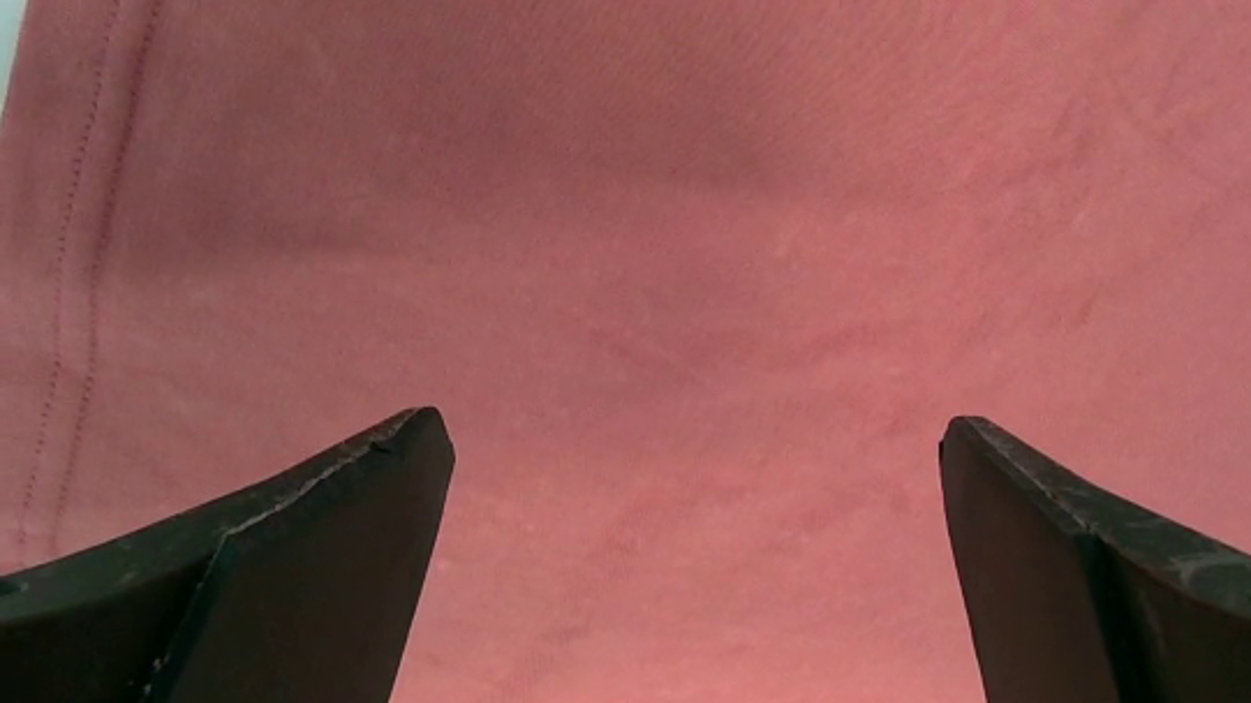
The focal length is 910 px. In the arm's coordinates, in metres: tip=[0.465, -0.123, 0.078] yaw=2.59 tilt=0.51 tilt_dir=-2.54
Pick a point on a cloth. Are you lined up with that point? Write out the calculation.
Cloth: pixel (706, 132)
Going straight down, the gripper lands at: (642, 306)
Offset right in the picture ≈ 0.015 m
Offset up in the picture ≈ 0.037 m
Picture right, in the arm's axes = (cos(yaw), sin(yaw)) = (cos(2.59), sin(2.59)) = (-0.852, 0.524)
Picture up, in the arm's axes = (-sin(yaw), cos(yaw)) = (-0.524, -0.852)
Move = offset right × picture right + offset up × picture up = 0.015 × (-0.852, 0.524) + 0.037 × (-0.524, -0.852) = (-0.032, -0.024) m
New position = tip + move = (0.465, -0.123) + (-0.032, -0.024) = (0.433, -0.147) m
Distance to move = √((-0.032)² + (-0.024)²) = 0.040 m
Lined up (within 0.02 m)? 0.040 ≥ 0.02, so no
